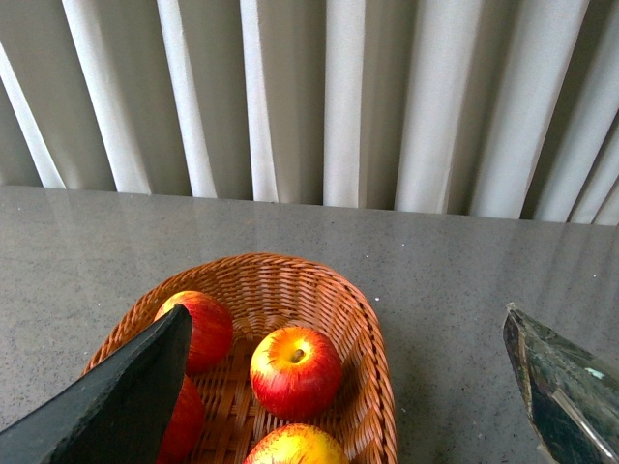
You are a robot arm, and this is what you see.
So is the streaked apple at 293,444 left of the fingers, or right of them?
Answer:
Left.
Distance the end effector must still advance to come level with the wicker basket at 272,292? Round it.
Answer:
Approx. 0.27 m.
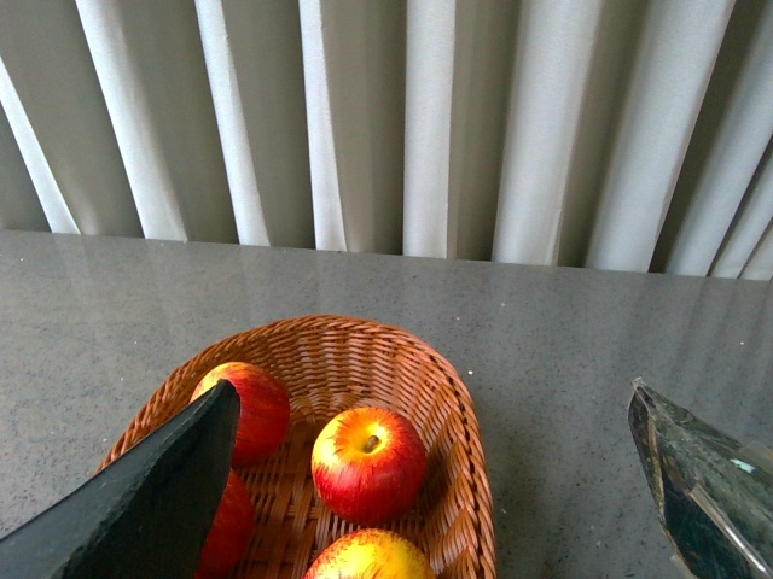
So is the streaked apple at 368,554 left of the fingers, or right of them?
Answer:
Left.
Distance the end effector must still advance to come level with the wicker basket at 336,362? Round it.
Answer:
Approx. 0.27 m.
